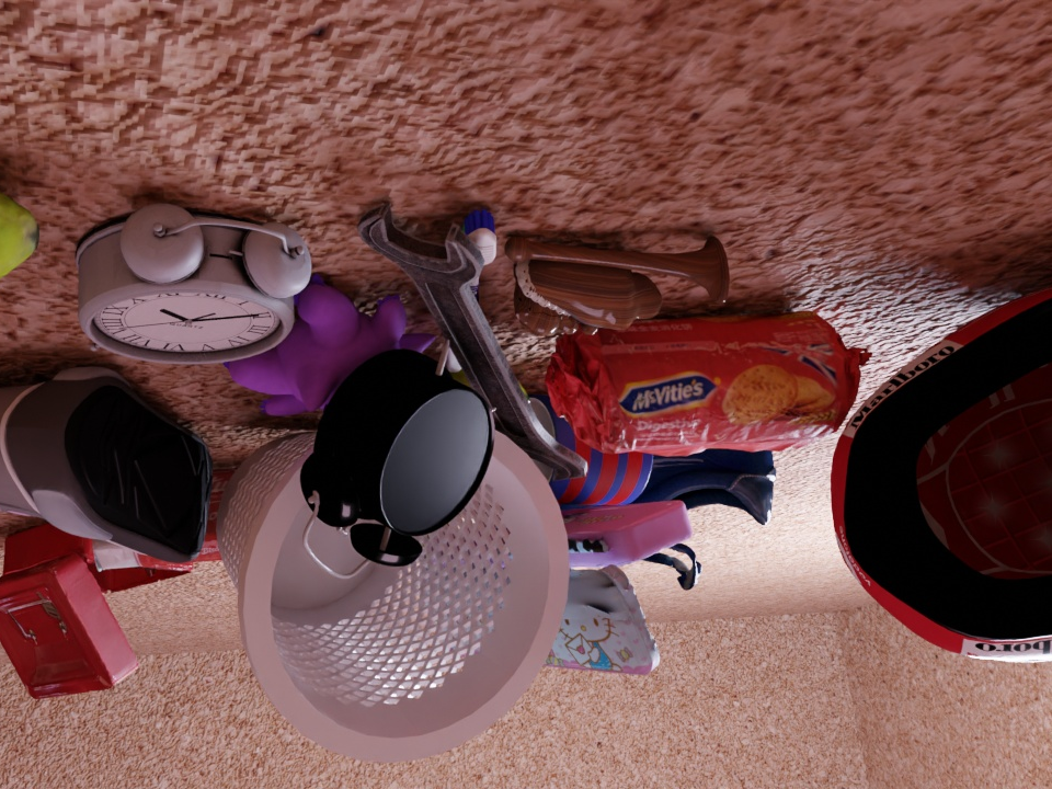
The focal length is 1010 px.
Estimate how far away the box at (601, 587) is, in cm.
68.1
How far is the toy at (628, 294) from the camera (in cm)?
47.1
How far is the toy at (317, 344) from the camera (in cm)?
51.7
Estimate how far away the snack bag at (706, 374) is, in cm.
57.1
